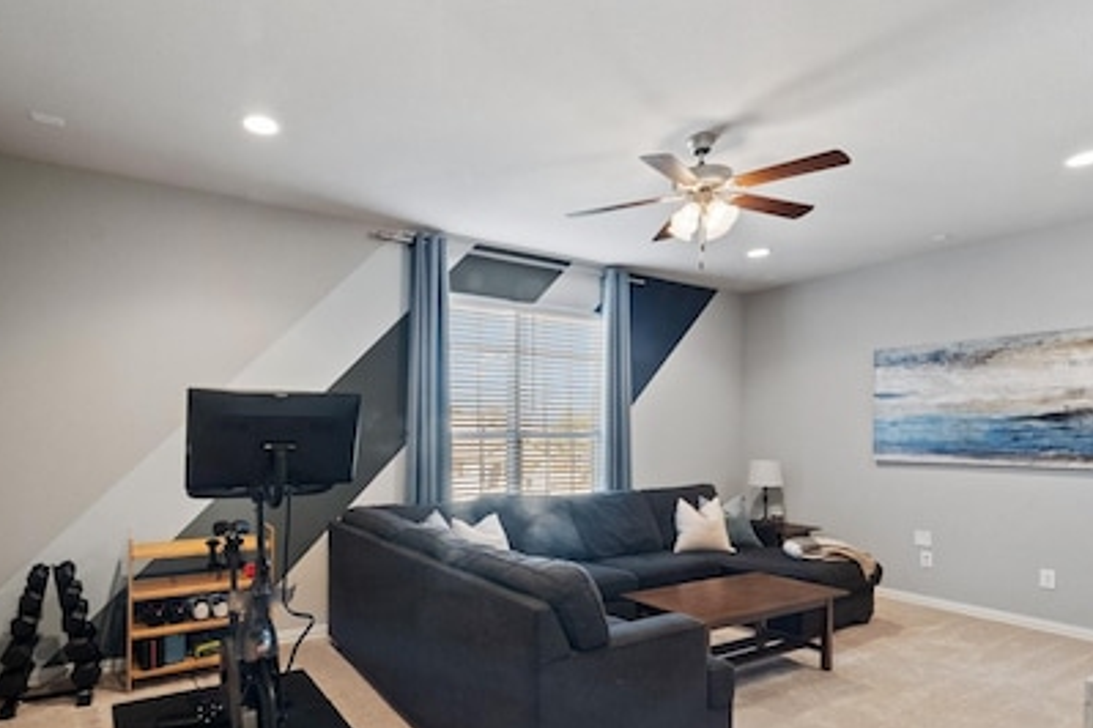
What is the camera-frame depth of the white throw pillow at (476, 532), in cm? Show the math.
Edge pixels: (451, 531), (504, 531)
Real size across the line of sight ~ 33.9 cm
Apparent size = 504 - 451 = 53 px
Focal length ~ 630 px
Distance = focal length * real size / apparent size = 630 * 33.9 / 53 = 403.0 cm
